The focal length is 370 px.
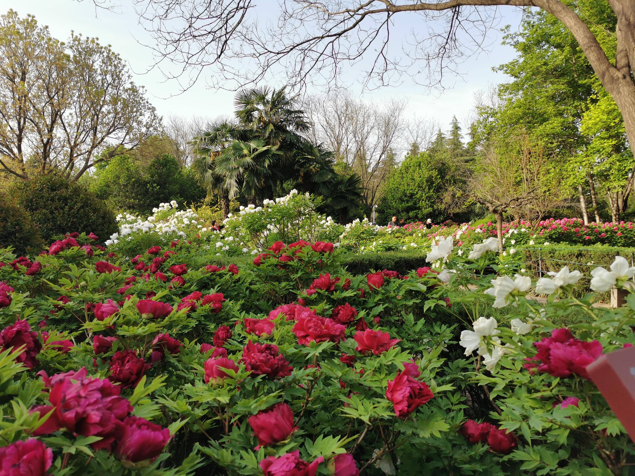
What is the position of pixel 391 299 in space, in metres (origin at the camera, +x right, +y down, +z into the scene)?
(0.45, 0.38, 2.24)

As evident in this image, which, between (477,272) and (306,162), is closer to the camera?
(477,272)

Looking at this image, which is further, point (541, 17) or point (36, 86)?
point (541, 17)

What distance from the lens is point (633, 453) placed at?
943 mm

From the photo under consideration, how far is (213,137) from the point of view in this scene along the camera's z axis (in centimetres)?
1909

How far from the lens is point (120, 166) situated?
23.6 metres

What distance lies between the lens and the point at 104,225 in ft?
26.0

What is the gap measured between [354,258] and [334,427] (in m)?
4.76

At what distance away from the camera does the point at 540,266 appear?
8141 millimetres

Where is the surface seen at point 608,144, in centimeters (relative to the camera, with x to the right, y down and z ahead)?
(1326, -427, 1670)

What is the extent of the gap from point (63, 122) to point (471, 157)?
28460 millimetres

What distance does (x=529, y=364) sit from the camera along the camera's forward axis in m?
1.17

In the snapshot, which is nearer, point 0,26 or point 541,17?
point 0,26

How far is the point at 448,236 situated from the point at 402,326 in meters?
10.9

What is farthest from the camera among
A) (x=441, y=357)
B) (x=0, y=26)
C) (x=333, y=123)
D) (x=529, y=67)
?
(x=333, y=123)

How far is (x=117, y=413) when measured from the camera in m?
0.65

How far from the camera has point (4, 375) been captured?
0.73m

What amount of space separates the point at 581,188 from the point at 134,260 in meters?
23.2

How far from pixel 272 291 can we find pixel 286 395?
1.52 m

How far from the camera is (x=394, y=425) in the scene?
108 cm

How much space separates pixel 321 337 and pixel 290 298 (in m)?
1.40

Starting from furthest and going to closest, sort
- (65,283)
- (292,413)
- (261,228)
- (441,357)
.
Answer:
(261,228), (441,357), (65,283), (292,413)

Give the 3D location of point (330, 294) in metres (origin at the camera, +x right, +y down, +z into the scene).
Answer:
(0.07, 0.31, 2.05)
